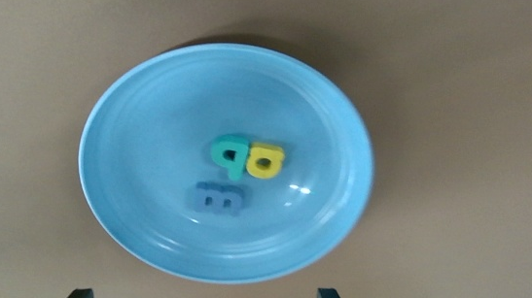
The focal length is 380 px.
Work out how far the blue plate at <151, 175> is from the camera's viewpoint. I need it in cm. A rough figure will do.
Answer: 27 cm or so.
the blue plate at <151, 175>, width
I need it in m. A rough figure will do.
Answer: Close to 0.19 m.
